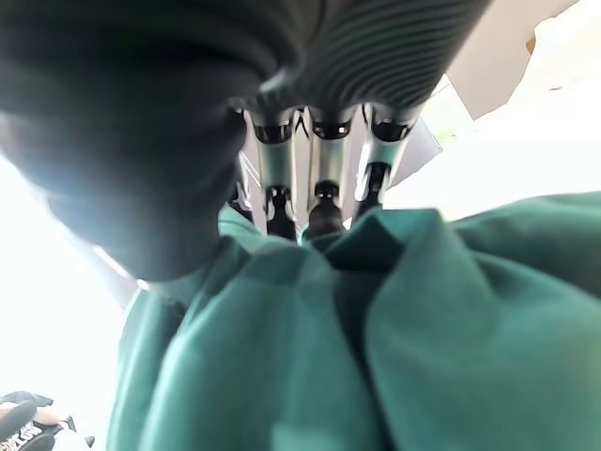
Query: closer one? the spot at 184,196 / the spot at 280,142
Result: The spot at 184,196
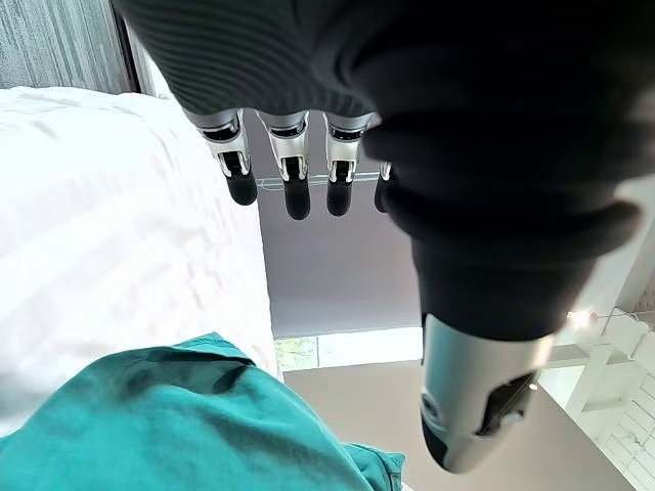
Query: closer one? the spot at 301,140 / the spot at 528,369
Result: The spot at 528,369
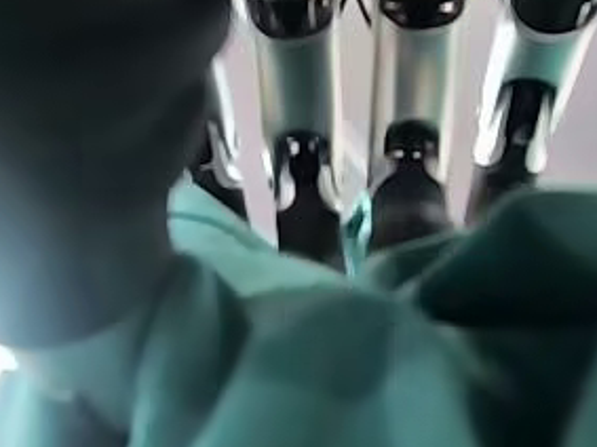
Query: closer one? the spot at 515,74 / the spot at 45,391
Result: The spot at 45,391
